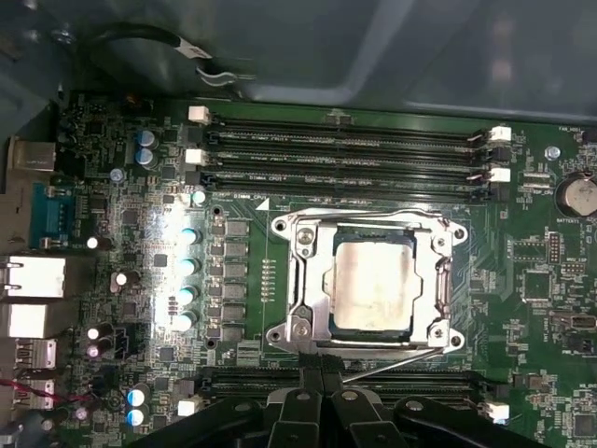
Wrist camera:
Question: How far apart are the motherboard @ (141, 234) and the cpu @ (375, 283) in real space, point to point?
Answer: 4.7in

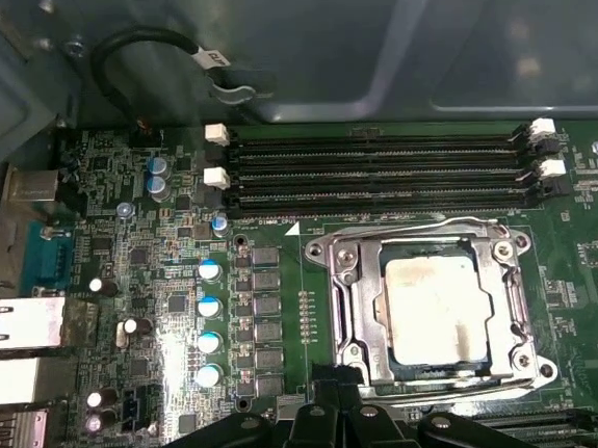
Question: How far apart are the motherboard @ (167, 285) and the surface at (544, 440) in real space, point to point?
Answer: 6.6in

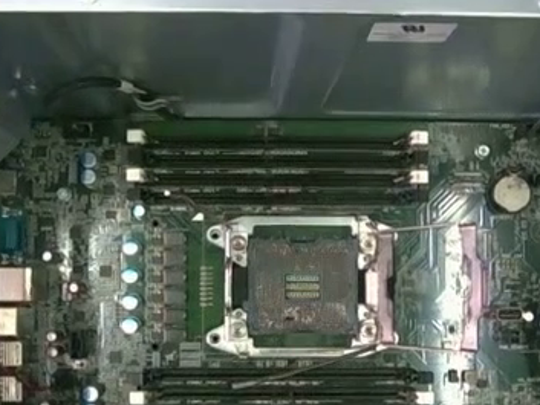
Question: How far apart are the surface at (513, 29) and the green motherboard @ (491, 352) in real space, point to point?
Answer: 7.4in

